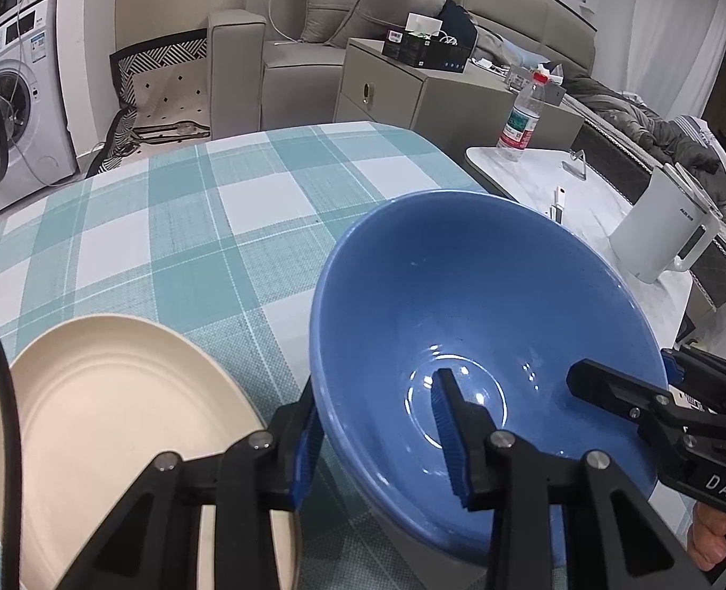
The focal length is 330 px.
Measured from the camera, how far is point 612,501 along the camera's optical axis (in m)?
0.049

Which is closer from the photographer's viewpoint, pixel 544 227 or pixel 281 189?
pixel 544 227

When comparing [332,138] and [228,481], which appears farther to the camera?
[332,138]

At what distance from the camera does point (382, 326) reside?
0.148 m

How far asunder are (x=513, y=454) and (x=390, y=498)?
3.3 centimetres

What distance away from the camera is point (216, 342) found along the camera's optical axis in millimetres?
193

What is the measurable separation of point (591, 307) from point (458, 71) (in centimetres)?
74.7

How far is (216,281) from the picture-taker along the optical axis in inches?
8.69

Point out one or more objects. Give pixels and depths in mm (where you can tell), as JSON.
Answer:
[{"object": "sofa", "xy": [289, 46], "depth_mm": 1075}, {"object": "bowl", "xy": [470, 312], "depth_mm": 181}, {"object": "plate", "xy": [103, 418]}, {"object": "table", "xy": [198, 238], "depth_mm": 243}]

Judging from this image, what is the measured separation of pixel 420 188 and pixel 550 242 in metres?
0.202

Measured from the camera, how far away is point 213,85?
2.764 ft

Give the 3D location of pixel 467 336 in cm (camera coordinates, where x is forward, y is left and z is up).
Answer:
(18.2, -6.1, -2.4)

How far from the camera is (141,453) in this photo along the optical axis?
133 millimetres

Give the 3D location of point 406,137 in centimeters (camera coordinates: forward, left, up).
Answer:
(41.2, -5.8, 21.8)

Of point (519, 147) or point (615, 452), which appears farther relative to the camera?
point (519, 147)

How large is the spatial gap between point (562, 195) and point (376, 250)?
646mm

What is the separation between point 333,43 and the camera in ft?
3.829

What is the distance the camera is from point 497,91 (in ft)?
2.031
